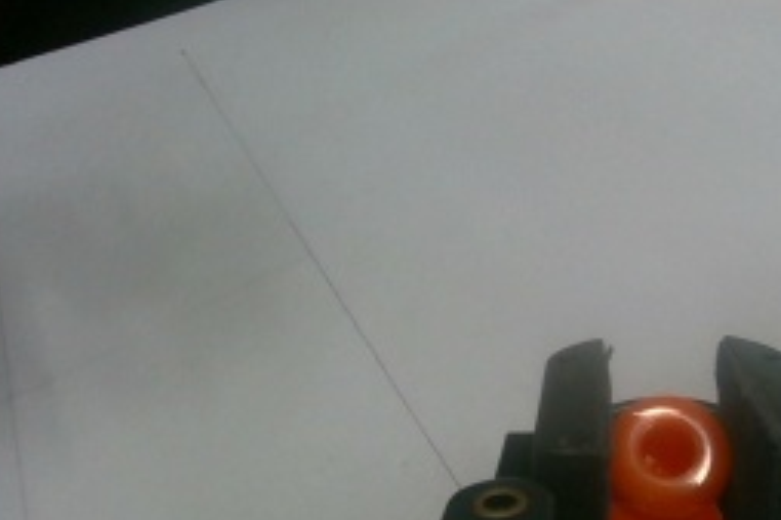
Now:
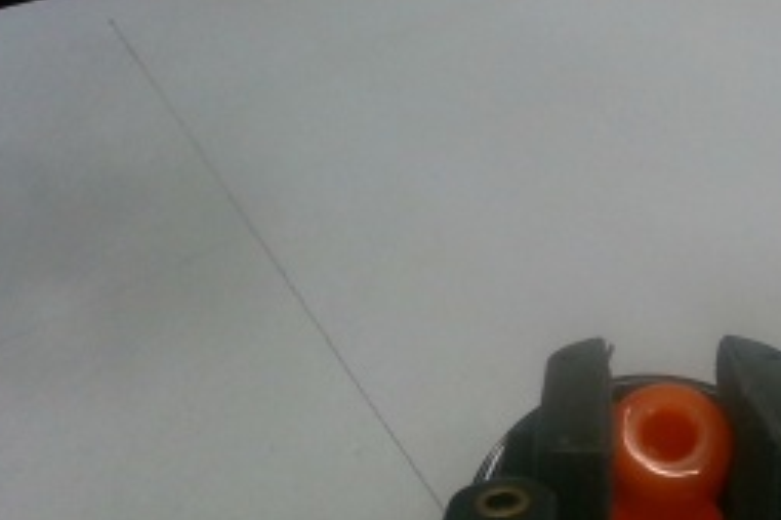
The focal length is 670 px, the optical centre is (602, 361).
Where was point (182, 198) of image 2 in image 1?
[248, 222]
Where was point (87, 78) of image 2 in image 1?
[163, 107]
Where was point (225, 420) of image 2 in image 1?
[288, 431]
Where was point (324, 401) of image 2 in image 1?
[374, 415]
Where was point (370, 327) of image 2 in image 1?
[415, 346]
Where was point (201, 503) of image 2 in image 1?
[268, 506]
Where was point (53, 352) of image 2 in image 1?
[140, 367]
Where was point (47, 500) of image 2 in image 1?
[139, 500]
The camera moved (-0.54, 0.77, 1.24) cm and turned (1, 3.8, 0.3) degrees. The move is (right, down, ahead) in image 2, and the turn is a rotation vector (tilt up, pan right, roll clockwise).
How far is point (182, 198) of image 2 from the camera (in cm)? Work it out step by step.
Match in image 1: (248, 222)
Lens distortion: small
Corrected for the turn = (248, 222) rotated by (-1, -3.8, -0.3) degrees = (190, 231)
Disparity in y = 231 - 198 = 33 px
Pixels from centre = 231 - 361 = -130 px
Depth = (focal length * move down - pixels from centre * move ahead) / disparity = (670 * 0.77 - (-130) * 1.24) / 33 = (515.9 - (-161.2)) / 33 = 677.1 / 33 = 20.5 cm
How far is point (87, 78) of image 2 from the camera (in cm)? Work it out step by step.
Match in image 1: (163, 107)
Lens distortion: small
Corrected for the turn = (163, 107) rotated by (-1, -3.8, -0.3) degrees = (98, 111)
Disparity in y = 111 - 78 = 33 px
Pixels from centre = 111 - 361 = -250 px
Depth = (focal length * move down - pixels from centre * move ahead) / disparity = (670 * 0.77 - (-250) * 1.24) / 33 = (515.9 - (-310)) / 33 = 825.9 / 33 = 25.0 cm
